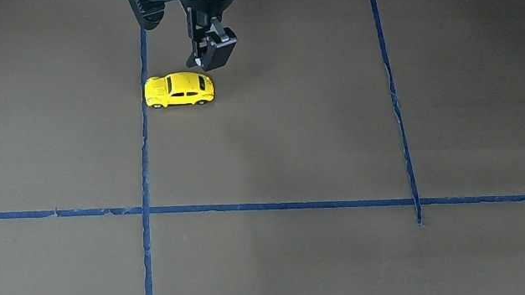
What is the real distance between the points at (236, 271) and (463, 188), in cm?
37.2
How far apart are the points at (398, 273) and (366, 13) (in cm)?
44.8
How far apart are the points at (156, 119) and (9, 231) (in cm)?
27.1
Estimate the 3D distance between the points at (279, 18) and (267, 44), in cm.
5.7
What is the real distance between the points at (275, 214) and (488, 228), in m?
0.315
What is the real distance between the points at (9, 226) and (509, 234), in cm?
72.2
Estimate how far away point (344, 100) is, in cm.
92.4
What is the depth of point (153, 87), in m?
0.891
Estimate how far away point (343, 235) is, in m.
0.836
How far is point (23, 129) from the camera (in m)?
0.880
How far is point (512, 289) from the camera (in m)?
0.811
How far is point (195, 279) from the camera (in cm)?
79.3
